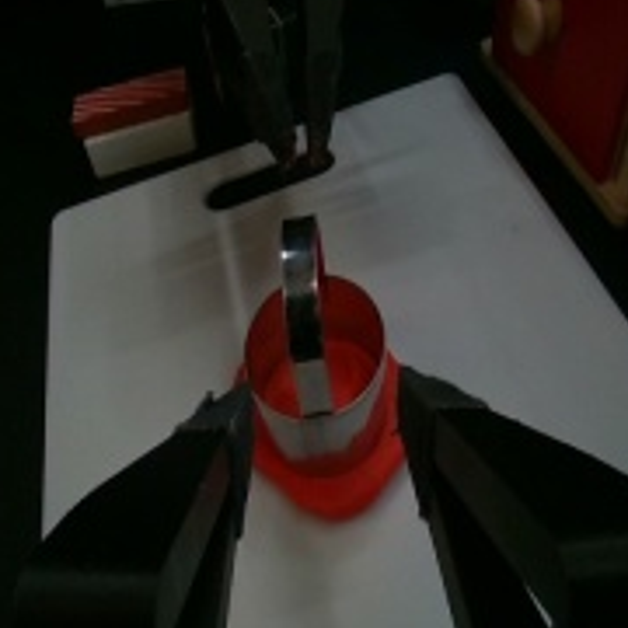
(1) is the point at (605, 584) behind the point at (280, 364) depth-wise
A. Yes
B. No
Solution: B
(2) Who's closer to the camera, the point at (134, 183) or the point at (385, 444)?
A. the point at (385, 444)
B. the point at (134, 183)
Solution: A
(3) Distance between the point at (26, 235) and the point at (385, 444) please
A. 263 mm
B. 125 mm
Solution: A
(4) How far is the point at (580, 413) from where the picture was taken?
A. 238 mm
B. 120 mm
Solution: A
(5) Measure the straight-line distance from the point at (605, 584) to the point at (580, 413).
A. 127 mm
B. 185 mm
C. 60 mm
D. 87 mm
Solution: B
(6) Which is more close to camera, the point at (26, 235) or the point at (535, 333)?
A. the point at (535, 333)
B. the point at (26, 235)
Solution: A
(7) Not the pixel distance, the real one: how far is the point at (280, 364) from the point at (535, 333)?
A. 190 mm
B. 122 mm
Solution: B
